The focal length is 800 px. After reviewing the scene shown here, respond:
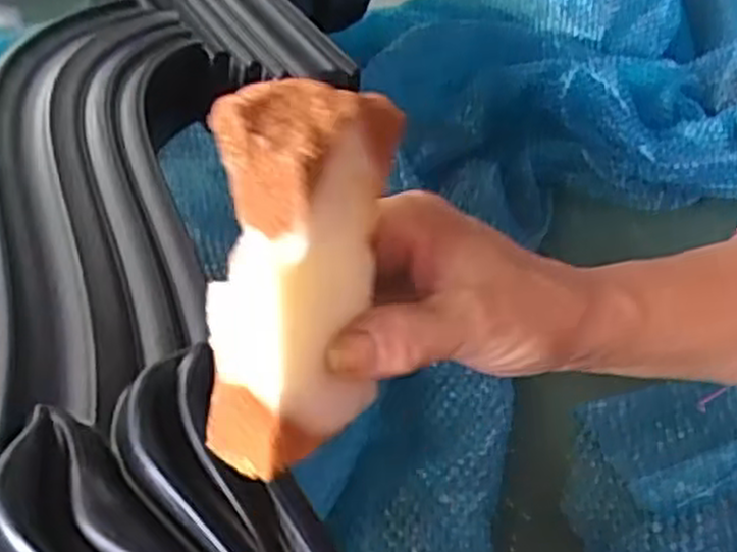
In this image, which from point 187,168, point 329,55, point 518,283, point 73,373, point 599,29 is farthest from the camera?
point 599,29

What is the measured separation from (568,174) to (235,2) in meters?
0.52

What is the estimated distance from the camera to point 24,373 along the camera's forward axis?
13.52 inches

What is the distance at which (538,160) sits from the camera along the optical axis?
1068 millimetres

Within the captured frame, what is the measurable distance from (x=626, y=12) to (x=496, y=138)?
40.1 cm

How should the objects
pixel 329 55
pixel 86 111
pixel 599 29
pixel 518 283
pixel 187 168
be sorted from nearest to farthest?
pixel 518 283 → pixel 86 111 → pixel 329 55 → pixel 187 168 → pixel 599 29

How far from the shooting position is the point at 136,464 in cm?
31.4

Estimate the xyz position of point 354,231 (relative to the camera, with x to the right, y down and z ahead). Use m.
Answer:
(-0.004, -0.012, 0.227)

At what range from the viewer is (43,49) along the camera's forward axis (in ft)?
2.00

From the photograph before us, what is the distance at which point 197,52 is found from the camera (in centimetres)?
65.2

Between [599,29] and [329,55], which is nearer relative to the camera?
[329,55]

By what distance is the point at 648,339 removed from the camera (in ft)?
0.99

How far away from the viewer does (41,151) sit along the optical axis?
0.50 meters

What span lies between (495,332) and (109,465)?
0.530 ft

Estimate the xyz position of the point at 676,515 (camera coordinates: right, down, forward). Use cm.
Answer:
(24.6, 19.2, 61.1)

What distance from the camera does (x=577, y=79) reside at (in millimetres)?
1100

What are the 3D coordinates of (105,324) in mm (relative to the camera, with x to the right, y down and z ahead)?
(-124, 23, 389)

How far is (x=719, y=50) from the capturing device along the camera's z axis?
130.6 cm

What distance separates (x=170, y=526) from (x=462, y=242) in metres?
0.15

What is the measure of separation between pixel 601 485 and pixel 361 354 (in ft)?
1.69

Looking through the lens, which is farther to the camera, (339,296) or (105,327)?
(105,327)

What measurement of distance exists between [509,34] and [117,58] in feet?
2.48

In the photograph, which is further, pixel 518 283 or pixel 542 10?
pixel 542 10
